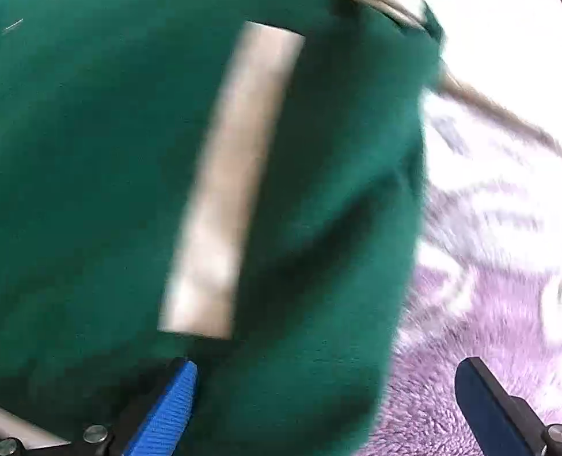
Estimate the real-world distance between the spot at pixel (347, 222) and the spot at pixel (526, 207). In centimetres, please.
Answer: It comes to 13.7 cm.
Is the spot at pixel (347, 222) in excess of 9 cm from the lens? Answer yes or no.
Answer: Yes
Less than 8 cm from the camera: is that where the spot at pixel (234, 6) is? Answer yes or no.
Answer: No
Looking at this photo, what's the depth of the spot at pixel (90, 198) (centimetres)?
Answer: Approximately 13.6 cm.
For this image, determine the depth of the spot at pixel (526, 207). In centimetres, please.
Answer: The spot at pixel (526, 207) sits about 18.8 cm away.
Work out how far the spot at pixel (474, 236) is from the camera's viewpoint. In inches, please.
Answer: I'd estimate 7.0 in.
